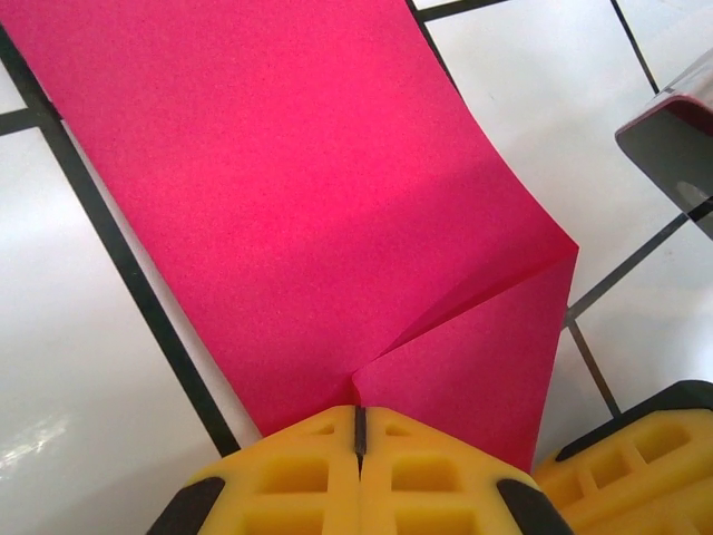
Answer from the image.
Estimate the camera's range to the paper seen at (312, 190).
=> The paper seen at (312, 190) sits about 10.4 cm away.
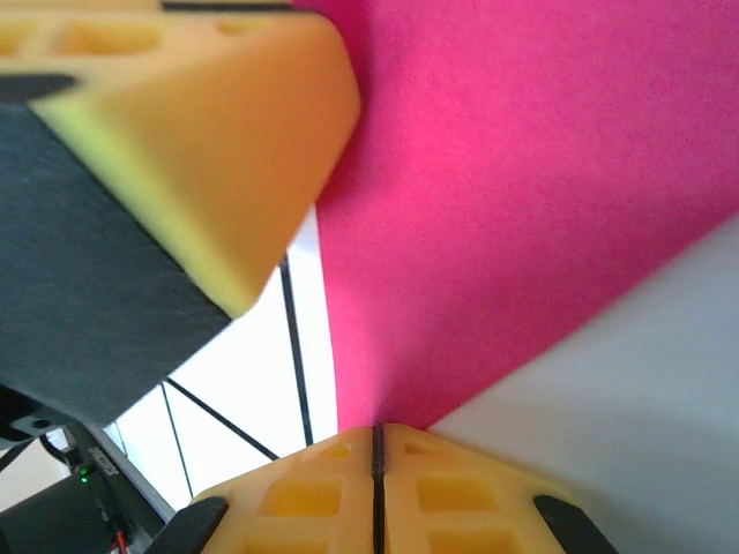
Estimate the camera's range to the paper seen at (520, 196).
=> The paper seen at (520, 196) sits about 6.1 cm away.
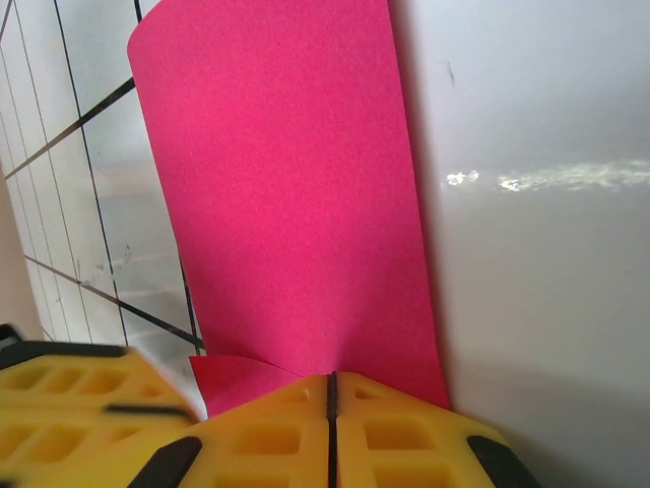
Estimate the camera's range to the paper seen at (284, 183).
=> The paper seen at (284, 183) sits about 9.3 cm away.
